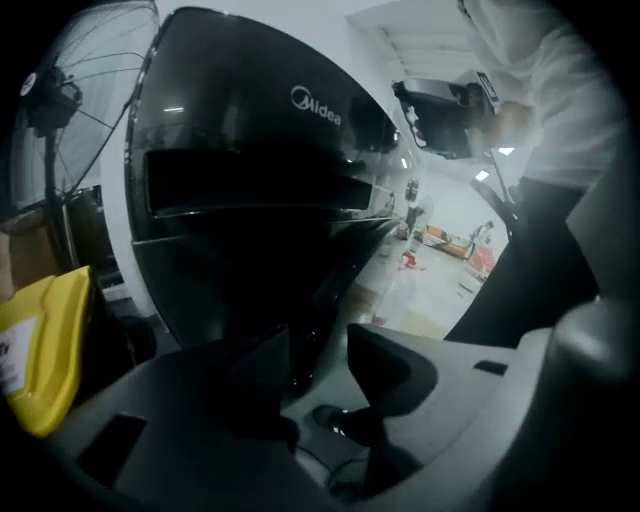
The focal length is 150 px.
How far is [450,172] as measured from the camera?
12.762 feet

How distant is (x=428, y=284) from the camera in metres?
2.200

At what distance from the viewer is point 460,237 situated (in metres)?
4.213

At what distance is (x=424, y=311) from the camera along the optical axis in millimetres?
1544

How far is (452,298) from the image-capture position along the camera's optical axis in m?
1.896

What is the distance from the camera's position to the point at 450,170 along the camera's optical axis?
3.909 metres

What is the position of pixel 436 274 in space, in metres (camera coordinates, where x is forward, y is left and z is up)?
(2.641, -2.386, -0.437)

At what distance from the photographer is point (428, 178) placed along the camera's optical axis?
4.444m

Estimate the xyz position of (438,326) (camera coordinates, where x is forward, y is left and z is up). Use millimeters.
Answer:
(1322, -1306, -812)

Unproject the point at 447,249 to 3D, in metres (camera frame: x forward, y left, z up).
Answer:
(4.251, -4.327, 0.130)

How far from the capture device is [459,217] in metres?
4.095

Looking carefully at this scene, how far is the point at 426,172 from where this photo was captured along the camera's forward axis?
4.426 meters
